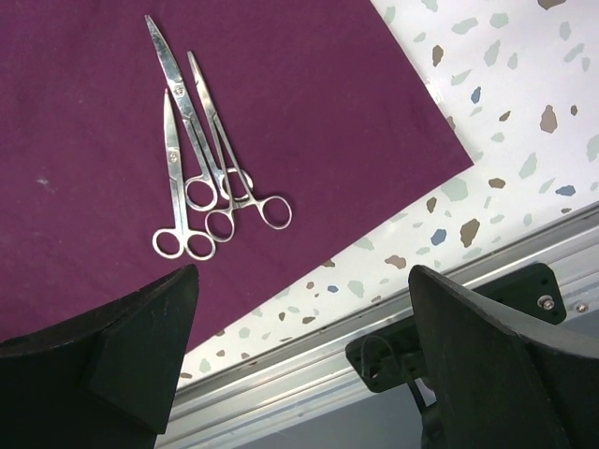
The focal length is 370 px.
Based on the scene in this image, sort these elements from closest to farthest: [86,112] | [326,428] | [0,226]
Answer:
[86,112] < [0,226] < [326,428]

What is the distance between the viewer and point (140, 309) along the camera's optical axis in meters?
0.099

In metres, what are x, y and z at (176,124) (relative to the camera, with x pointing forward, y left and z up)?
(0.266, 0.095, 0.077)

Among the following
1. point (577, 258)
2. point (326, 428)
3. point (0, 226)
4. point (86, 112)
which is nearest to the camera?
point (86, 112)

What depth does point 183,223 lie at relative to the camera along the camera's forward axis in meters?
0.300

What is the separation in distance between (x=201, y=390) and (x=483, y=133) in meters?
0.367

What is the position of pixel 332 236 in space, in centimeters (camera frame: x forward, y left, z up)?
(31.0, -2.2, -0.5)

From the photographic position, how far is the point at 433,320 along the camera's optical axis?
4.85 inches

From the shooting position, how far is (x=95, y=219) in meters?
0.298

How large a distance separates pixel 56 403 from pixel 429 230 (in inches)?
11.32

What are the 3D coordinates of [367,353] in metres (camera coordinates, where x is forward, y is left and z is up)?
(0.356, -0.058, -0.119)

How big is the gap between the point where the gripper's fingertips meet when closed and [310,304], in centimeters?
20.0

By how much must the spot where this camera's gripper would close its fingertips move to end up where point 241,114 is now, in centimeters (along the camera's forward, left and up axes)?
(11.5, 4.6, 10.1)

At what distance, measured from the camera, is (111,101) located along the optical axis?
0.259m

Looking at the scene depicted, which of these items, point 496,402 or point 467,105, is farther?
point 467,105

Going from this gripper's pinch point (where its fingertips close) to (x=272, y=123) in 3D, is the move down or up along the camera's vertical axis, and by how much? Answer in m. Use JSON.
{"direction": "up", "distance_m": 0.095}

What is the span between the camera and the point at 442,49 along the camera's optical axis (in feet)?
0.814

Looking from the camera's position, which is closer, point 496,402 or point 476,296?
point 496,402

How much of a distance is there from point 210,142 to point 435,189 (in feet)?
0.586

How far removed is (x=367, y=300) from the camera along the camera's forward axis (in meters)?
0.343

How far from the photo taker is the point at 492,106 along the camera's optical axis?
0.265m

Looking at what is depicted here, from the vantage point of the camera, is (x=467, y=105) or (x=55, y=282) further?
(x=55, y=282)

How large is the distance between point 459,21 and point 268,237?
0.207m

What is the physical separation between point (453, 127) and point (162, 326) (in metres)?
0.245

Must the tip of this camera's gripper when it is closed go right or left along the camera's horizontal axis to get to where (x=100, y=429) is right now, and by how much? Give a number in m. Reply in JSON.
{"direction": "left", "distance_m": 0.044}

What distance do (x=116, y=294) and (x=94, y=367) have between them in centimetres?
28.7

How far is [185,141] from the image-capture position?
0.272 metres
